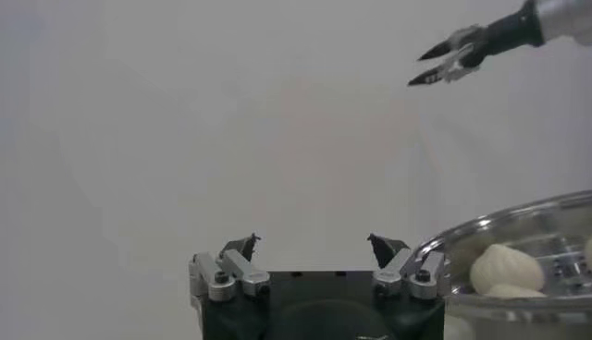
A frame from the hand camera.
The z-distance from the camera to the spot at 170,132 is 0.62 m.
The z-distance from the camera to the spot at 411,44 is 0.67 m.
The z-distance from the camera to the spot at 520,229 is 0.40 m.
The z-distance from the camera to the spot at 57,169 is 0.60 m.
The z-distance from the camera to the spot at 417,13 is 0.67 m.
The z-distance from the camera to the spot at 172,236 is 0.61 m.
